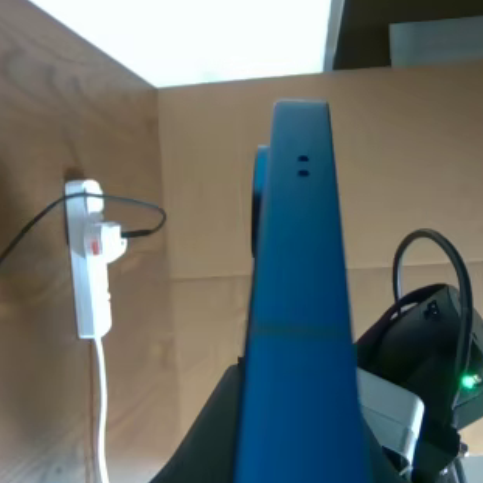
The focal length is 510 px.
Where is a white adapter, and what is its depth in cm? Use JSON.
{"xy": [98, 244], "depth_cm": 62.1}
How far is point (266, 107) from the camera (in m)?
1.03
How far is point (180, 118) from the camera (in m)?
1.05
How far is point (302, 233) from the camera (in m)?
0.09
